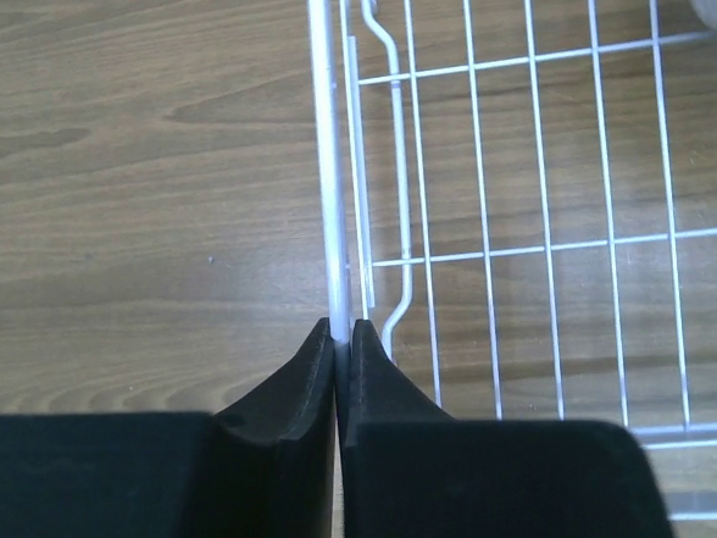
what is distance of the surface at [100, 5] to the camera 29.0 cm
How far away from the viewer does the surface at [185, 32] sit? 28.2 cm
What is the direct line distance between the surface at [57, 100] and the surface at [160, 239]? 10.9 cm
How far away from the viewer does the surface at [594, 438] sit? 3.2 cm
